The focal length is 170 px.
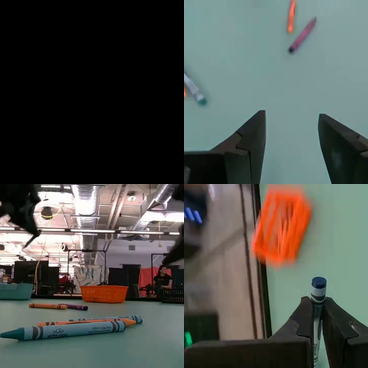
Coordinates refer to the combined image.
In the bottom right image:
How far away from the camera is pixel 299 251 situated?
1.323ft

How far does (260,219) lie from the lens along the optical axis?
0.414 metres

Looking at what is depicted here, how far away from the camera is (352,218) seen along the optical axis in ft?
1.002

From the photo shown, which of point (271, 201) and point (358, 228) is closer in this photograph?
point (358, 228)

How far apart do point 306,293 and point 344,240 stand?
0.140 metres

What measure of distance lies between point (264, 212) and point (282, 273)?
6.12 inches

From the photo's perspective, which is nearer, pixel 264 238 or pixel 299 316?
pixel 299 316

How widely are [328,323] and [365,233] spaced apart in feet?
0.881

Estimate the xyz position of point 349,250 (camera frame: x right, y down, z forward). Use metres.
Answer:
(0.141, -0.050, 0.303)

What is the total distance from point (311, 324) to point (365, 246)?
26.7cm

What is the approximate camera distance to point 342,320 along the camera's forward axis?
6.9cm

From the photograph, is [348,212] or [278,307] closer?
[348,212]

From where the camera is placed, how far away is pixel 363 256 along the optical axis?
27.9cm

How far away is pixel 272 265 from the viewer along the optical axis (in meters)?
0.478

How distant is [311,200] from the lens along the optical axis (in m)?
0.397

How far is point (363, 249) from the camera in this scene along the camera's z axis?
0.921 ft

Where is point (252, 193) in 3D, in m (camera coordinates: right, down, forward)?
(-0.076, -0.275, 0.575)
